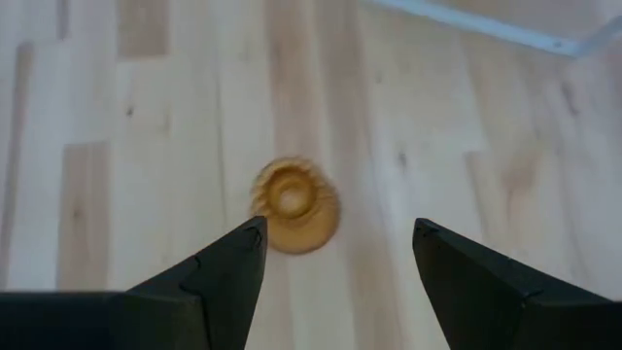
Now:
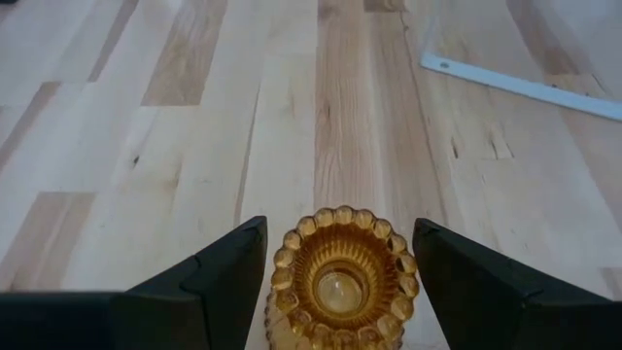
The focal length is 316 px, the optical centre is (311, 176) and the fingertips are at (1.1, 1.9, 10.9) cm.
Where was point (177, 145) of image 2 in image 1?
[160, 97]
